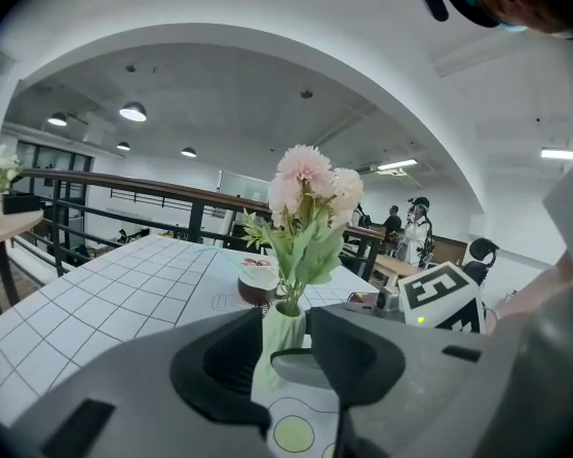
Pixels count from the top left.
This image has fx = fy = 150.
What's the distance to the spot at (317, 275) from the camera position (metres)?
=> 0.157 m
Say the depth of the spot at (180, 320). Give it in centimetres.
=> 22.1 cm
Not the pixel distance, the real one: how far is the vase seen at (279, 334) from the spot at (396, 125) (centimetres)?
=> 412.1 cm
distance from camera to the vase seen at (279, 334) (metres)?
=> 0.142 m
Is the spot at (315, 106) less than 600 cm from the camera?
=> Yep
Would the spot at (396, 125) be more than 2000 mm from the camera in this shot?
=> Yep
